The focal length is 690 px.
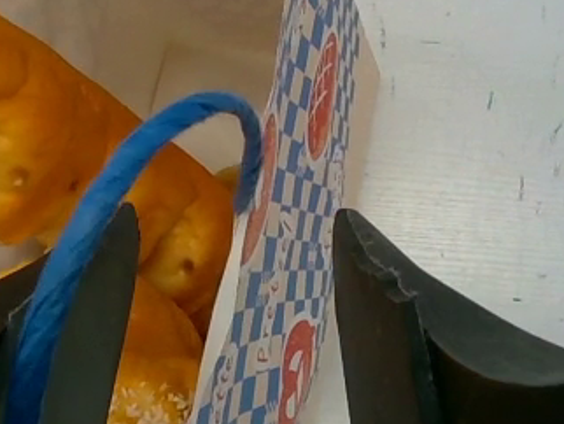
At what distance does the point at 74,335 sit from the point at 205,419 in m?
0.093

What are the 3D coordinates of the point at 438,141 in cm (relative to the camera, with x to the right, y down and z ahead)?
(10.1, -4.6, 44.6)

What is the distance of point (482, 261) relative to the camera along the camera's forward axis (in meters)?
0.435

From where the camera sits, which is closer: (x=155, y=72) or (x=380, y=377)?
(x=380, y=377)

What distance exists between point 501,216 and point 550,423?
406 millimetres

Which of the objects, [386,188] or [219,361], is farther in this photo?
[386,188]

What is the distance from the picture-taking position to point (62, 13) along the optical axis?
1.012 ft

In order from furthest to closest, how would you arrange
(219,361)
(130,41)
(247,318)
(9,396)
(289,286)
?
(130,41) > (289,286) > (247,318) > (219,361) > (9,396)

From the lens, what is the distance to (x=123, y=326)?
0.139 metres

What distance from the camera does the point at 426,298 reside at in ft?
0.319

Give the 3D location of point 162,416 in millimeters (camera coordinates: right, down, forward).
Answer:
(-38, 65, 224)

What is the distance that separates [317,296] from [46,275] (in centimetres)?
21.7

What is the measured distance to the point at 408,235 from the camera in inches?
17.42

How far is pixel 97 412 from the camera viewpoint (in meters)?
0.120

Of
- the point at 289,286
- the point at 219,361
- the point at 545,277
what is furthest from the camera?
the point at 545,277

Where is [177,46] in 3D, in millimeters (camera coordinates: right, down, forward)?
(-69, -110, 446)

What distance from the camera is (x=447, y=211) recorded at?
441 mm

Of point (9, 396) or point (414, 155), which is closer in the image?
point (9, 396)

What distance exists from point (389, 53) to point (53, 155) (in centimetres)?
27.8

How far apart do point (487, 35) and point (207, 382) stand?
345mm

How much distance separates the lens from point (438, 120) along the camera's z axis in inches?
17.60

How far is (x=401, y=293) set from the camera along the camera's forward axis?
98mm

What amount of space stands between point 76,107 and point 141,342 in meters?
0.087
